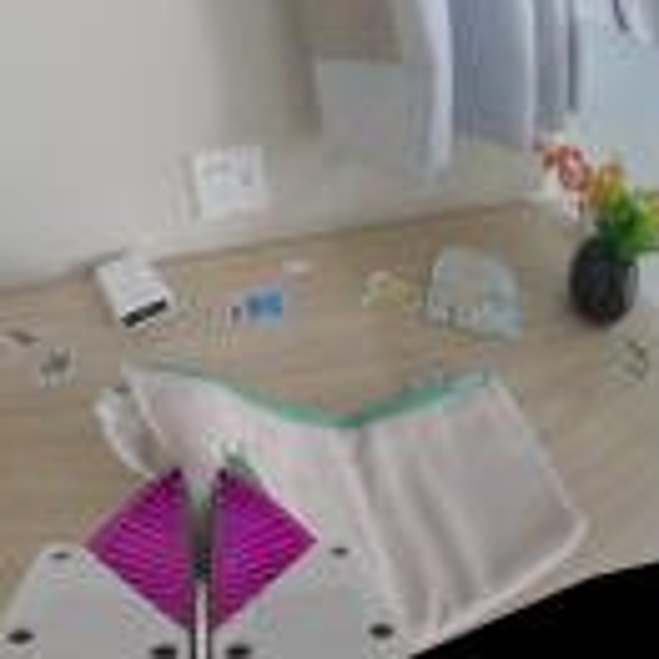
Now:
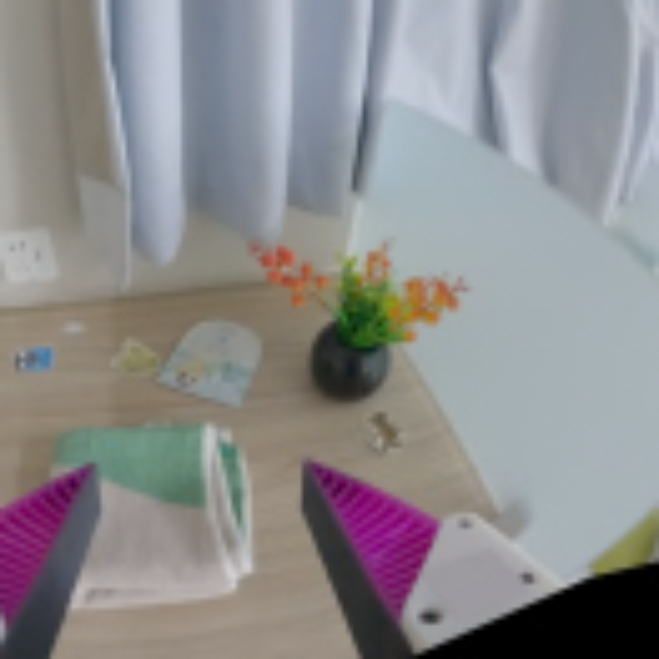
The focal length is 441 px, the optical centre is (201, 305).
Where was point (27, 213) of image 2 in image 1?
[233, 129]
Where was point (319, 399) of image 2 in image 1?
[582, 325]
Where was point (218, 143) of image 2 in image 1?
[465, 38]
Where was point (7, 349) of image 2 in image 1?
[216, 299]
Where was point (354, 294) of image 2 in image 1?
[614, 203]
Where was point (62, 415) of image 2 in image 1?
[323, 370]
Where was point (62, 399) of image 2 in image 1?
[316, 351]
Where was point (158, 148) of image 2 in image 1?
[437, 25]
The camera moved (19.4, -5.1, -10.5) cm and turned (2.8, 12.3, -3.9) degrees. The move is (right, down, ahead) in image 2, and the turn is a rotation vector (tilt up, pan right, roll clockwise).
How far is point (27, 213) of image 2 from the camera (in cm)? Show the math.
In image 1: (233, 129)
Lens distortion: too large to triangulate
Depth ≈ 59.1 cm
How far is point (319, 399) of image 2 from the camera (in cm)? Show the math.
In image 1: (582, 325)
Lens distortion: too large to triangulate
Depth ≈ 53.8 cm
